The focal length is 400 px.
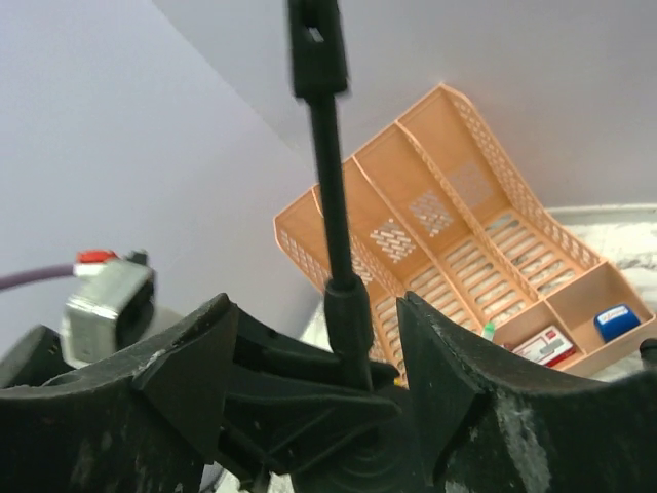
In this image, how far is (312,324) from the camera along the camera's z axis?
0.866 meters

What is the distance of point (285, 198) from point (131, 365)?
83.2 centimetres

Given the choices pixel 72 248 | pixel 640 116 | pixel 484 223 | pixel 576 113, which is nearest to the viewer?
pixel 640 116

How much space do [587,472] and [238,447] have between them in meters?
0.222

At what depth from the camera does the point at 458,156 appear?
2.097 ft

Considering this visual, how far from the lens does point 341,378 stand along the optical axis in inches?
9.08

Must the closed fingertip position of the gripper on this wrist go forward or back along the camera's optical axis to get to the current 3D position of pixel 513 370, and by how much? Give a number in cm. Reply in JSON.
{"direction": "back", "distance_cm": 7.3}

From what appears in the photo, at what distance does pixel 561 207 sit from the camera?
2.167 feet

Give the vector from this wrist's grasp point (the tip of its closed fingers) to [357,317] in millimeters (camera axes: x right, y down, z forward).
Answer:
(18, 13, 45)

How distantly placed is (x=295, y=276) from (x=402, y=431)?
0.675 meters

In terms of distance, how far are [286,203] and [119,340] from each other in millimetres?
730

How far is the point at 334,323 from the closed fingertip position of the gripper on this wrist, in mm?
53

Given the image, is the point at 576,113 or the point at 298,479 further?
the point at 576,113

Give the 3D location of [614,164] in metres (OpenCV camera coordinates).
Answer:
(0.391, -0.117, 0.550)

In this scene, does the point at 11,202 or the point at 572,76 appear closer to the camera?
the point at 572,76

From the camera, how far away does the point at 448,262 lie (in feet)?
2.399

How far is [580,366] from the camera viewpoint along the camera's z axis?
46.3 cm

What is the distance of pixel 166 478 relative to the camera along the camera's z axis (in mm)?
86

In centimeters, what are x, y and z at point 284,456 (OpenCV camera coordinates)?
(-2.7, 12.1, 23.4)

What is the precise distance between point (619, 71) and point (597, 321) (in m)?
0.287

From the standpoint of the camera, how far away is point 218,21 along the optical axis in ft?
2.259

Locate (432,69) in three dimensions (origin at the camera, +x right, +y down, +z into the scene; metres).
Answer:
(0.143, -0.255, 0.567)

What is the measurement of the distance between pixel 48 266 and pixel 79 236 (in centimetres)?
6.4

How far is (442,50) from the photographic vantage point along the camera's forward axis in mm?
537

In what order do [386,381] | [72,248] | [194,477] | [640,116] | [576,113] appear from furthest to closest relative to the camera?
[72,248] → [576,113] → [640,116] → [386,381] → [194,477]

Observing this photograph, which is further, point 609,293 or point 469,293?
point 469,293

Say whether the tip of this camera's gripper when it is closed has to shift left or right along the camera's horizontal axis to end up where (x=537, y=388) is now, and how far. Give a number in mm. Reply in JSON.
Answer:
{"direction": "right", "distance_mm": 37}
